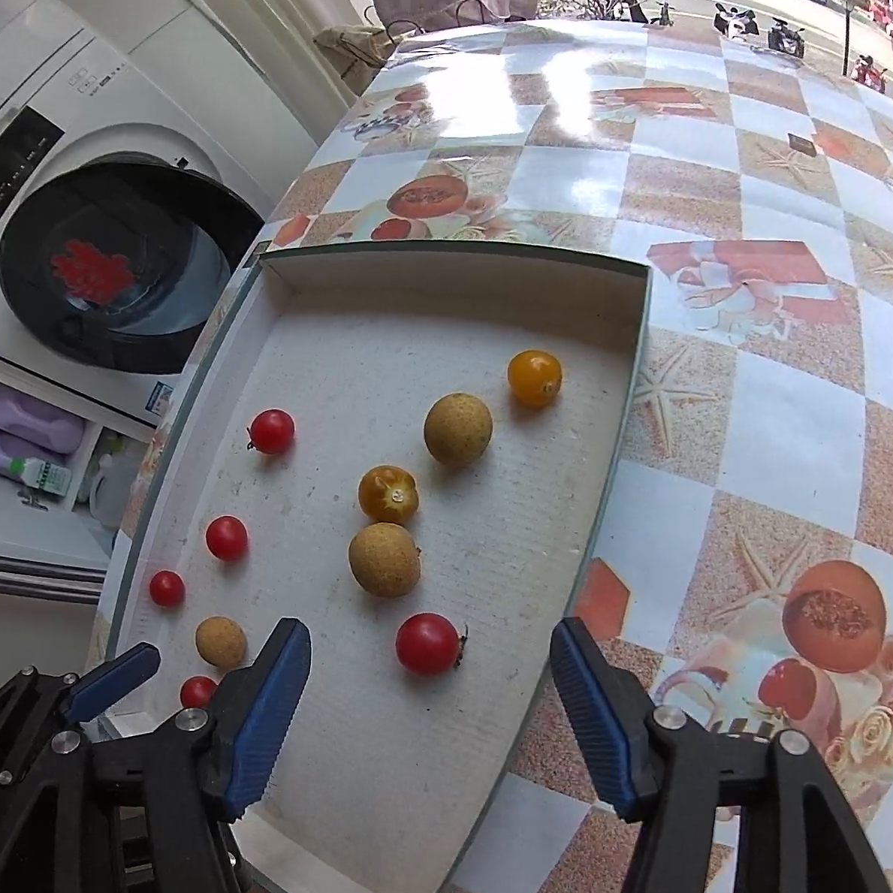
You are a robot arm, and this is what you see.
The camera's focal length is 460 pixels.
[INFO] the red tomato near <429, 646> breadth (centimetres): 2.3
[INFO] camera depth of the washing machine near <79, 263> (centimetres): 42.7
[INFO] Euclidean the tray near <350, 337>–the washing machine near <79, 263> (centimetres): 54.4
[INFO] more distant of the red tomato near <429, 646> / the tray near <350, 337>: tray
